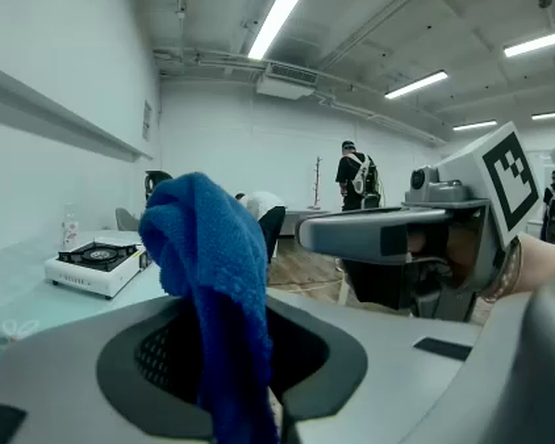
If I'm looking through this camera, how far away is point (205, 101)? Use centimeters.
Roughly 301.1 centimeters
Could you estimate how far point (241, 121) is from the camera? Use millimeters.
Roughly 3345 millimeters
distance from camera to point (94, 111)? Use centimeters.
Roughly 81.1 centimeters
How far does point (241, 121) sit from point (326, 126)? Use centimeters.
Roughly 188.5 centimeters
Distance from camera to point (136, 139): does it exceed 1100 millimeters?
Yes
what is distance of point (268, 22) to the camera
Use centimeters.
Roughly 152.7 centimeters
